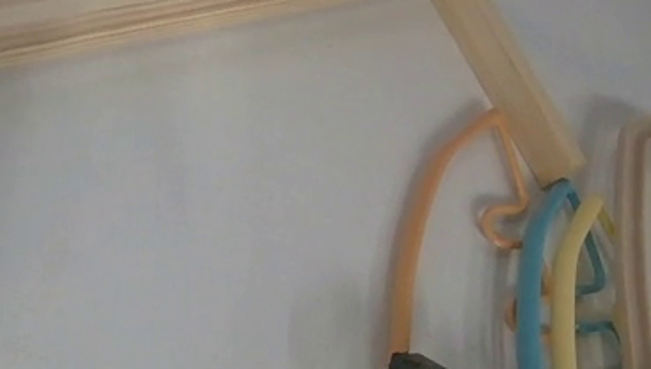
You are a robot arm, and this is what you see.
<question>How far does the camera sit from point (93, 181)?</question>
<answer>31.2 cm</answer>
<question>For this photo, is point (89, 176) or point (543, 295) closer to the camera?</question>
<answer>point (89, 176)</answer>
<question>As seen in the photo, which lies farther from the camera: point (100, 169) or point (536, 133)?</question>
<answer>point (536, 133)</answer>
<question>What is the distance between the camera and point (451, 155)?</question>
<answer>41.6 cm</answer>
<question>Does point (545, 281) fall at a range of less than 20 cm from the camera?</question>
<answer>no</answer>
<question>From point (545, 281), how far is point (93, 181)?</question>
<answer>22.4 cm</answer>
